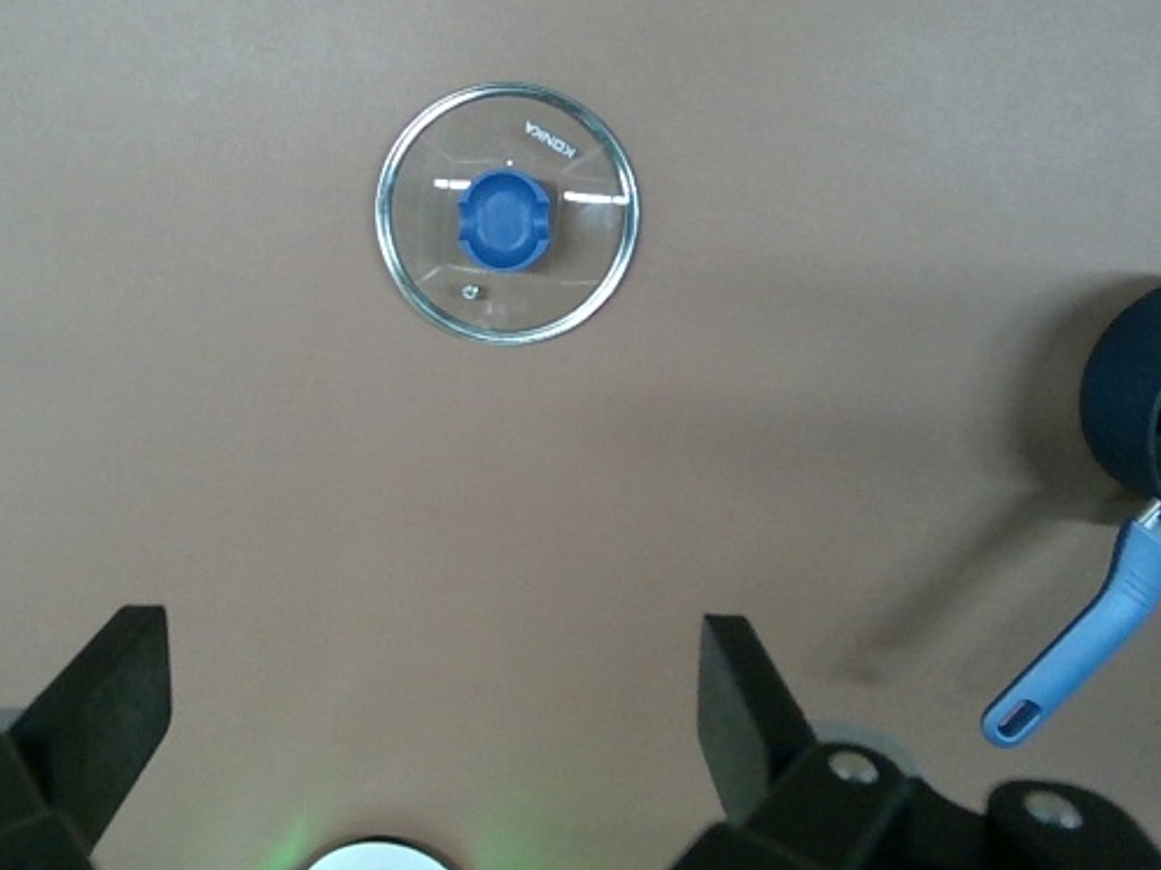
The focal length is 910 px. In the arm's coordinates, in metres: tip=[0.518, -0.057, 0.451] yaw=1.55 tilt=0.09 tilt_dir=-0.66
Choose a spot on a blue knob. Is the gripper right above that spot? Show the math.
Blue knob: pixel (502, 208)
Going straight down, the gripper lands at: (512, 310)
Error right in the image ≈ -0.002 m
Error up in the image ≈ 0.071 m
Image right, in the arm's axes = (cos(yaw), sin(yaw)) = (cos(1.55), sin(1.55)) = (0.021, 1.000)
Image up, in the arm's axes = (-sin(yaw), cos(yaw)) = (-1.000, 0.021)
Move = error right × image right + error up × image up = -0.002 × (0.021, 1.000) + 0.071 × (-1.000, 0.021) = (-0.071, -0.001) m
Goal = tip + move = (0.518, -0.057) + (-0.071, -0.001) = (0.447, -0.058) m
Distance to move = √((-0.071)² + (-0.001)²) = 0.071 m
Lined up (within 0.02 m)? 0.071 ≥ 0.02, so no
